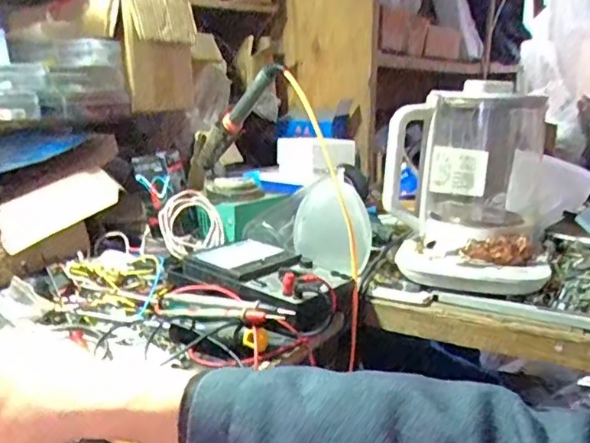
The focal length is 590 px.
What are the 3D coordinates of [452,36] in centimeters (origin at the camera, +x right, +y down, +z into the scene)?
(36.4, -42.8, 137.0)

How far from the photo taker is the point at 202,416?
0.33 m

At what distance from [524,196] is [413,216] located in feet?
0.71

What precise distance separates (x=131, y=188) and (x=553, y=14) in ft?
5.02

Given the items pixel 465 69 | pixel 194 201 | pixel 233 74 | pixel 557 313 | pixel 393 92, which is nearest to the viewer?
pixel 557 313

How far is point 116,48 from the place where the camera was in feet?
2.50

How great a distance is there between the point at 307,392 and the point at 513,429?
0.11m

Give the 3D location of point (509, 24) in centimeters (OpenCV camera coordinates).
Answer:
(58.7, -53.9, 162.6)

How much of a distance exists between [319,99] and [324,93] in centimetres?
1.6

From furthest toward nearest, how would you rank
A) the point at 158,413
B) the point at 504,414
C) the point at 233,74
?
the point at 233,74
the point at 158,413
the point at 504,414

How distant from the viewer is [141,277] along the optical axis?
69.0cm

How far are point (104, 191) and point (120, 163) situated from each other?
92 millimetres

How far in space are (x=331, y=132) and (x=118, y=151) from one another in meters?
0.46

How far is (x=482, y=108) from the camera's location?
66.9cm

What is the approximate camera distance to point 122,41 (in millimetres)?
771

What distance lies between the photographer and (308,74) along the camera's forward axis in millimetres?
1212

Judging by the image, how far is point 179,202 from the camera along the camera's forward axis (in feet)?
2.57

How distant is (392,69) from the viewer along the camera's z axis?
1.30m

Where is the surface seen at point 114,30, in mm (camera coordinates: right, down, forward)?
(-233, -247, 767)

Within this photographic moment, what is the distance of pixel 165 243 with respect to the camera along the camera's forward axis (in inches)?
29.83

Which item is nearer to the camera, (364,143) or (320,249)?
(320,249)

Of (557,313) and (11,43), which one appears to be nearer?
(557,313)

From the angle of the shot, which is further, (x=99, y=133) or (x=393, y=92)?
(x=393, y=92)
